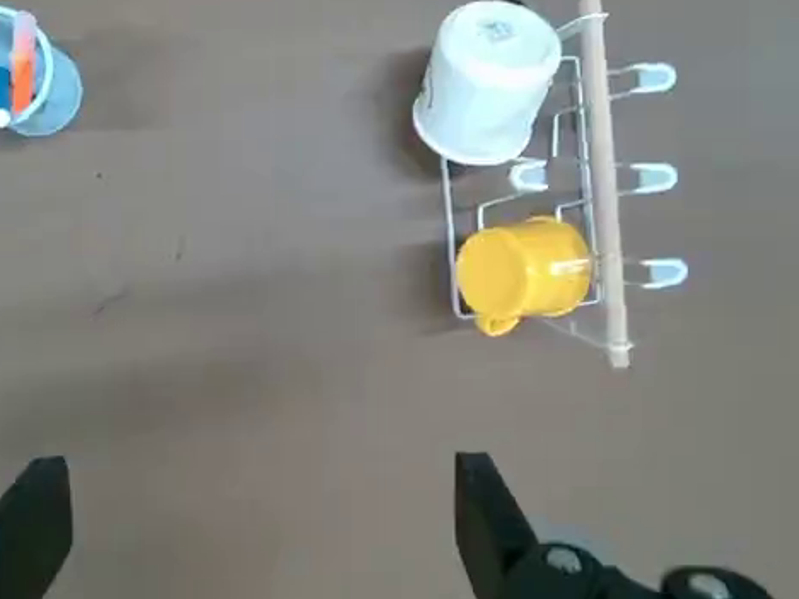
**Question:** State the distance between the gripper fingertips and the yellow cup. Reply in plain English.
**Answer:** Distance is 12.9 inches.

